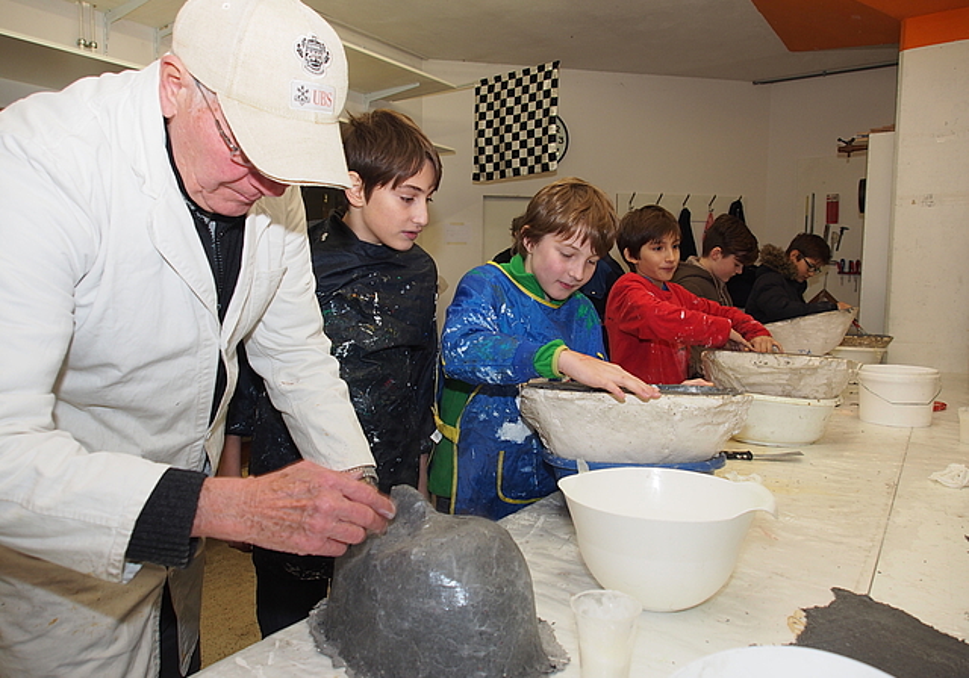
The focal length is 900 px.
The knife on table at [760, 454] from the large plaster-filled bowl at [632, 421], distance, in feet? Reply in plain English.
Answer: Approximately 1.9 feet.
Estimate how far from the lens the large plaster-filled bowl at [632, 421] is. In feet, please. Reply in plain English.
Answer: Depth: 4.5 feet.
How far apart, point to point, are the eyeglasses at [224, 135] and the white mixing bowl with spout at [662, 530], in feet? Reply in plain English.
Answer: Roughly 2.4 feet.
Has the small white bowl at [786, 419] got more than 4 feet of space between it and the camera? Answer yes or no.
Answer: Yes
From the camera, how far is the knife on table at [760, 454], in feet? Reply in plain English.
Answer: Depth: 6.0 feet.
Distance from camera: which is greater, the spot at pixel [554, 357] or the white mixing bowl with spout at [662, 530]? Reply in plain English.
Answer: The more distant is the spot at pixel [554, 357].
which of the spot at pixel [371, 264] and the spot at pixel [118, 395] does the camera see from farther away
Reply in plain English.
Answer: The spot at pixel [371, 264] lies farther out.
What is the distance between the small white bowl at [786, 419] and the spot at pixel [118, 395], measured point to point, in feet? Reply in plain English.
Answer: Approximately 4.4 feet.
